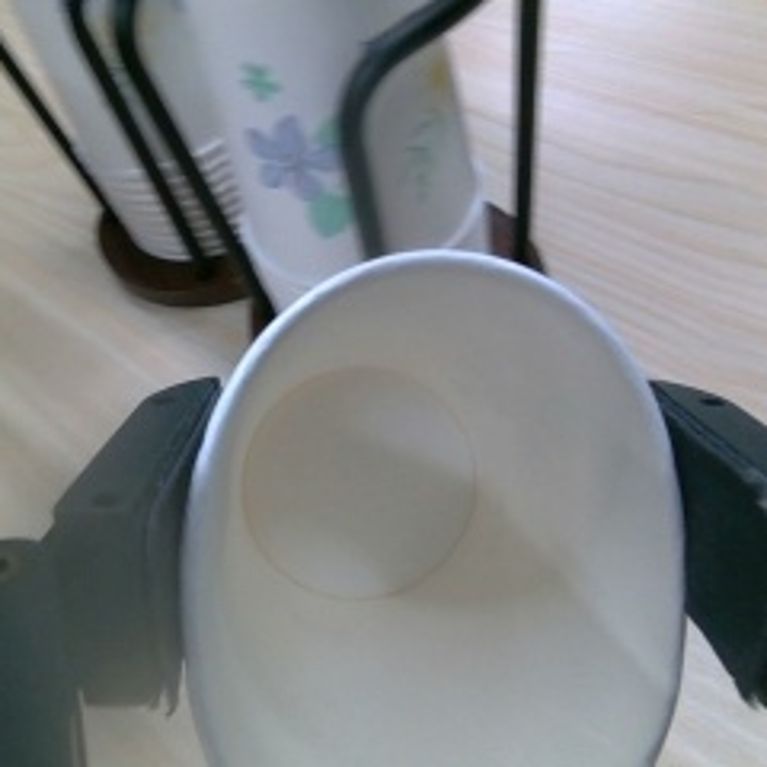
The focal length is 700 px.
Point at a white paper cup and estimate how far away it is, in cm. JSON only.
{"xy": [436, 528], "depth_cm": 12.2}
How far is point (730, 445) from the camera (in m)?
0.077
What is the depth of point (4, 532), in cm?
23.9
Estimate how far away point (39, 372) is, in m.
0.276
